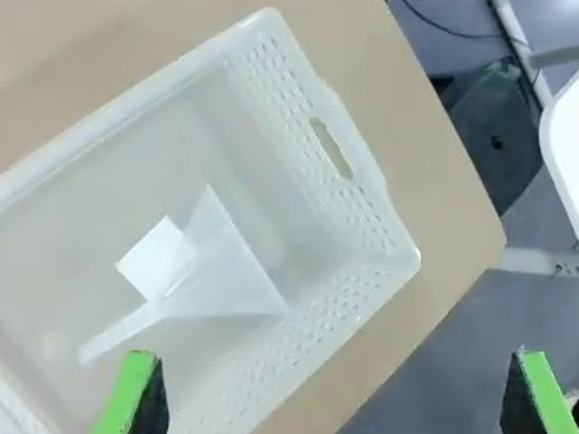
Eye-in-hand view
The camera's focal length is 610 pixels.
Prompt: Say which is more distant from the camera: the spot at (455, 433) or the spot at (483, 256).
1: the spot at (455, 433)
2: the spot at (483, 256)
Response: 1

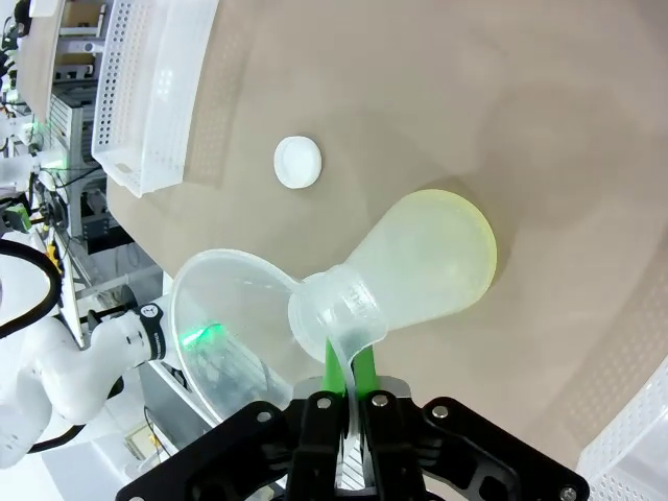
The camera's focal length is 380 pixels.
Prompt: Say which is more distant from the camera: the spot at (378, 188) or the spot at (205, 372).
1: the spot at (205, 372)
2: the spot at (378, 188)
Response: 2

